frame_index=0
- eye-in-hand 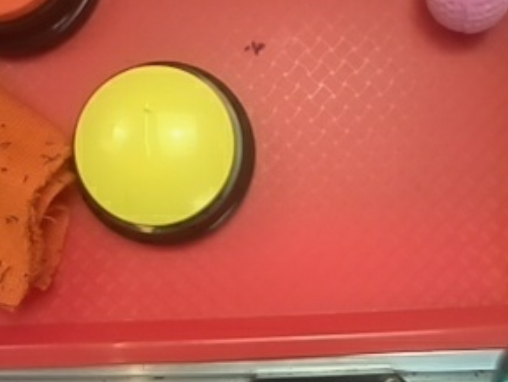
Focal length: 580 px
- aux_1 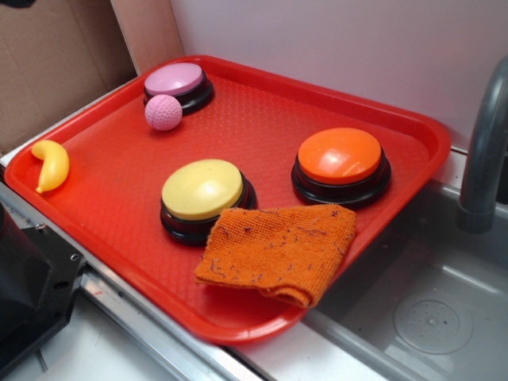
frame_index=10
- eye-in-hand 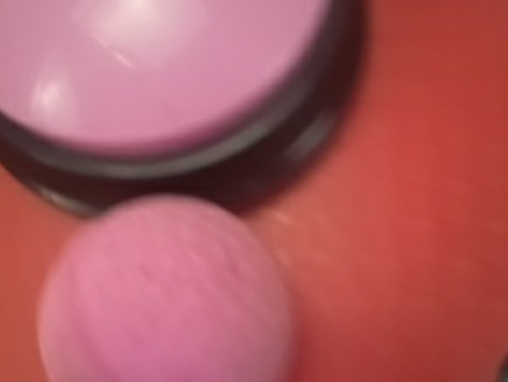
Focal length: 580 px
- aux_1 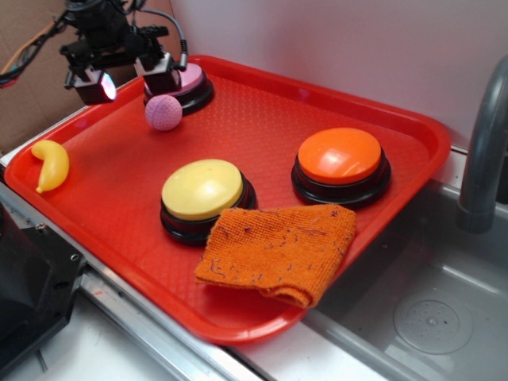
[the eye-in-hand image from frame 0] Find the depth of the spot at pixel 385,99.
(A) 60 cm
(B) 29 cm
(B)
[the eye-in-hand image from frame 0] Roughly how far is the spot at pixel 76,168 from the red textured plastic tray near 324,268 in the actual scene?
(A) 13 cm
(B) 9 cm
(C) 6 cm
(A)
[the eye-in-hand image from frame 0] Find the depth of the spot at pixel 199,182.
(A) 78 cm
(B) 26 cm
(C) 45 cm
(B)
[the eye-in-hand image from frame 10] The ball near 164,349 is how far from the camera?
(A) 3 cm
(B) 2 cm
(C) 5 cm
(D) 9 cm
(D)
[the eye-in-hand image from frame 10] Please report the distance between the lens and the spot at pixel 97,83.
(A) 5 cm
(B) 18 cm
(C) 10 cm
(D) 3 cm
(C)
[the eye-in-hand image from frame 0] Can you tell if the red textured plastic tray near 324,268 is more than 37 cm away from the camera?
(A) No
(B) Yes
(A)
